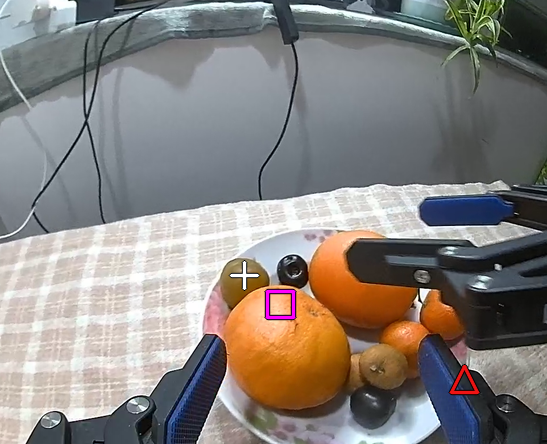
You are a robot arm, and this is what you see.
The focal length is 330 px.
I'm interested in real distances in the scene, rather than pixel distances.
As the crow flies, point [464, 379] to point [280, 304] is 4.0 in.
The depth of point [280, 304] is 6.3 in.
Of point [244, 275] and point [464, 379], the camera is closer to point [464, 379].
